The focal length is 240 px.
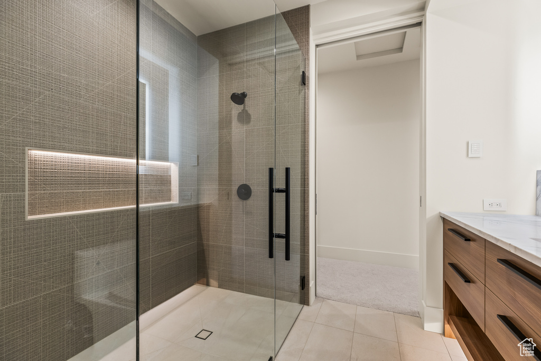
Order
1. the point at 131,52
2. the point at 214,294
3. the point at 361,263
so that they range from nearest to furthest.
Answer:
the point at 214,294 → the point at 131,52 → the point at 361,263

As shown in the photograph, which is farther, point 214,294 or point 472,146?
point 472,146

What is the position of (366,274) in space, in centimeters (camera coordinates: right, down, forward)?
(117, 113, 295)

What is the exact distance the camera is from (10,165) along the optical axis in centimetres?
107

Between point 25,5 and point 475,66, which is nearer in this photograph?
point 25,5

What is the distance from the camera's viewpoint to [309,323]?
1.91 meters

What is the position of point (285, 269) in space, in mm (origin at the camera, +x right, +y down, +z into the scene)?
(104, 614, 1687)

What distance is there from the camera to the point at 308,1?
2.10 meters

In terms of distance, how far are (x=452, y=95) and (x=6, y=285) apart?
277 cm

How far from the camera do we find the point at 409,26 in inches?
79.0

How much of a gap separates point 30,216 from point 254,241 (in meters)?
1.05

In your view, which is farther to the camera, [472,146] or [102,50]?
[472,146]

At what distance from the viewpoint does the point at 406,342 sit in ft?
5.48

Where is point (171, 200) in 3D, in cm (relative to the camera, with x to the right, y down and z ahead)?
(-35, 7, 86)

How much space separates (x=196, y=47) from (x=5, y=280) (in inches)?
50.2

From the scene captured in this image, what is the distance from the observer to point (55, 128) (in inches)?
48.1

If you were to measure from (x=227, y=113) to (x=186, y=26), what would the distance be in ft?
1.16

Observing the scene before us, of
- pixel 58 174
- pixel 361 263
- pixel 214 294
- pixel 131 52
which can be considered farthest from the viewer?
pixel 361 263

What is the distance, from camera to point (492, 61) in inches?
66.3

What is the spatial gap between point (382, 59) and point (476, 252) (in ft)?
9.00

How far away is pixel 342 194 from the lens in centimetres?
354

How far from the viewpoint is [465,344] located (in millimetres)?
1393

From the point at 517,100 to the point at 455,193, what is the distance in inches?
28.6
